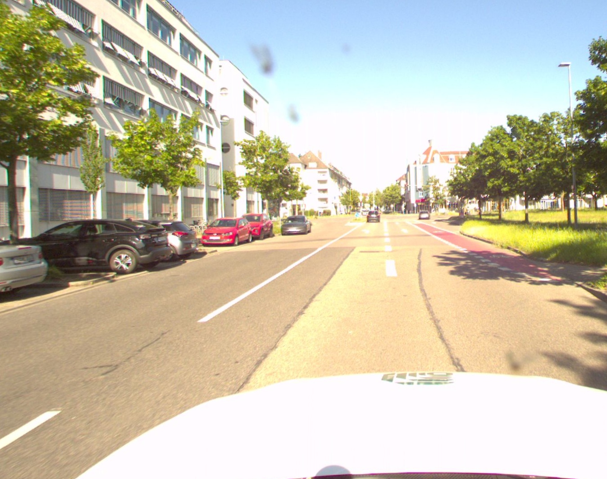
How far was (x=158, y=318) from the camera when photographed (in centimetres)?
749

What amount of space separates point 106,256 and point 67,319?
6.11 meters

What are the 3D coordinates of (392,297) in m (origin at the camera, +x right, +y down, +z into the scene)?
(1.58, 1.01, 7.53)

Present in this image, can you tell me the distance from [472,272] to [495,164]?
2644 centimetres

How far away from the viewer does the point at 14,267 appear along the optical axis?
1005cm

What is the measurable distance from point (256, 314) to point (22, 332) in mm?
3045

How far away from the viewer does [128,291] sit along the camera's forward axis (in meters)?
10.5

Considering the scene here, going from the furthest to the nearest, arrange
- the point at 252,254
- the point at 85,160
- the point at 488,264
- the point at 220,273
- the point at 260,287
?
the point at 85,160 > the point at 252,254 > the point at 220,273 > the point at 488,264 > the point at 260,287

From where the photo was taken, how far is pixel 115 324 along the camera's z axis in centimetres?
735

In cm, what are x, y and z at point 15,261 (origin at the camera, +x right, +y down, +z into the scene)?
(-527, 36, 1008)

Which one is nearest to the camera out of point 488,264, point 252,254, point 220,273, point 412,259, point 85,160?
point 488,264

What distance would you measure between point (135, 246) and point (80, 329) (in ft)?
22.8

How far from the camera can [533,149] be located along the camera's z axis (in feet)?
89.4

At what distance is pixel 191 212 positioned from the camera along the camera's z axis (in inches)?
1732

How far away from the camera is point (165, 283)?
11.4 meters

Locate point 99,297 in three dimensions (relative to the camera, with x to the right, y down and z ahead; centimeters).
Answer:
(-376, 107, 989)

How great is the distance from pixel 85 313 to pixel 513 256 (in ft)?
36.5

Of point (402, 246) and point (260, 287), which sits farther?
point (402, 246)

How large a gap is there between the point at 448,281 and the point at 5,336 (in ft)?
23.4

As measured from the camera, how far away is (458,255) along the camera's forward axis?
1386 cm

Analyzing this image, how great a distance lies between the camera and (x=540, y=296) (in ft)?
22.7

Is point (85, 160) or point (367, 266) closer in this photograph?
point (367, 266)
